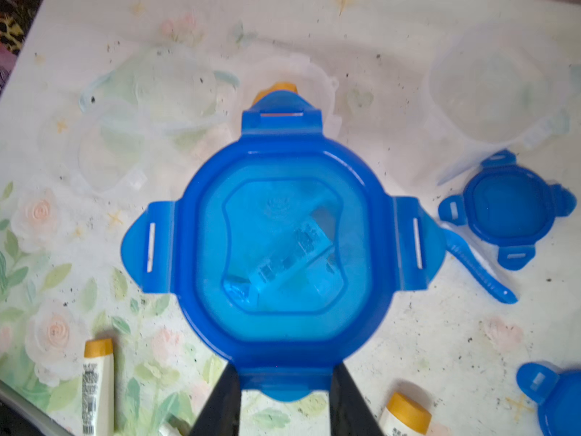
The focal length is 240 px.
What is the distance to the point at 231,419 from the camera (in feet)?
0.236

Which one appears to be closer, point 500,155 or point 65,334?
point 500,155

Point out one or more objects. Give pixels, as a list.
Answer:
- blue four-tab lid (285,241)

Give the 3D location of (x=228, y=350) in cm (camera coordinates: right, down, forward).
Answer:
(-2.2, 4.3, 8.3)

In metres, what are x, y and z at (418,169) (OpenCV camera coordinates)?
(0.152, -0.053, 0.297)

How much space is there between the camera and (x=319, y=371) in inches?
3.26

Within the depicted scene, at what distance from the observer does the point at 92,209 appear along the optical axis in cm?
35.7

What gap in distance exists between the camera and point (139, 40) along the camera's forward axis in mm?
387

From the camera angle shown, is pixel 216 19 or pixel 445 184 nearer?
pixel 445 184

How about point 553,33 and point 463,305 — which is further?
point 553,33

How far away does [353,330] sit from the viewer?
84mm

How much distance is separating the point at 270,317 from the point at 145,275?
4.9 cm

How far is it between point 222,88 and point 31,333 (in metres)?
0.439

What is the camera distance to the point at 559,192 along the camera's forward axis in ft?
0.885

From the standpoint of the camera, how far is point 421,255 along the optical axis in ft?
0.311

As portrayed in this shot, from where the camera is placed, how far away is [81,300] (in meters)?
0.339

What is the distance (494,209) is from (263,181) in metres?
0.292

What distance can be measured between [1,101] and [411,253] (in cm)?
66.7
